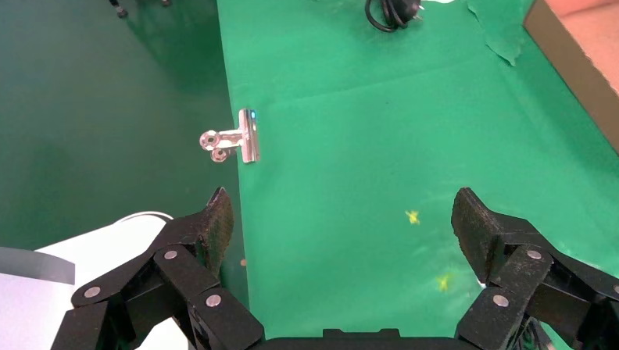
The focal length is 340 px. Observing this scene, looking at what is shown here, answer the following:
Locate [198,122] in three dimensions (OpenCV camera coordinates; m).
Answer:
(-0.398, -0.190, 1.239)

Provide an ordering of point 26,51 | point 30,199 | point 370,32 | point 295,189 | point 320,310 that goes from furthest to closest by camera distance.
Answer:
1. point 26,51
2. point 30,199
3. point 370,32
4. point 295,189
5. point 320,310

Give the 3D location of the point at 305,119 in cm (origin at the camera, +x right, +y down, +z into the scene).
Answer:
(-0.5, -7.0, 42.5)

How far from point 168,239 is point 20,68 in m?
1.83

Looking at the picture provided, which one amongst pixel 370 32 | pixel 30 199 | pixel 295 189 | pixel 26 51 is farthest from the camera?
pixel 26 51

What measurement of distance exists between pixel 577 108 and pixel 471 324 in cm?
43.7

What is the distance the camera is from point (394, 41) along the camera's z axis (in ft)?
1.53

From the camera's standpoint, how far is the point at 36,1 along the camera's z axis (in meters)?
1.64

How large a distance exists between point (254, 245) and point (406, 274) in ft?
0.52

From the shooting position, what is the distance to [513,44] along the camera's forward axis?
439mm

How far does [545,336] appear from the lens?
0.964ft

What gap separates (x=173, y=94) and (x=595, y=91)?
127.2 centimetres

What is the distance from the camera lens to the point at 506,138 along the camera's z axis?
0.38m

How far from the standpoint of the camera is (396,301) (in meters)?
0.32

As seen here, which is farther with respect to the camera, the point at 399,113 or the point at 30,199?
the point at 30,199

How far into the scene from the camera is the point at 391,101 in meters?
0.42

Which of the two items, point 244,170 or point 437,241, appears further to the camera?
point 244,170

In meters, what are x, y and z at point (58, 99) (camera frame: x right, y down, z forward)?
(-0.984, -0.296, 1.350)

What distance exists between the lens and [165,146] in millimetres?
1205

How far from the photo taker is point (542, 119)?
388mm

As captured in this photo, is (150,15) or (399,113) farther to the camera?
(150,15)

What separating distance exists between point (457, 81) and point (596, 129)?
6.38 inches

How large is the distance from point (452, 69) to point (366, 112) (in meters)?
0.13
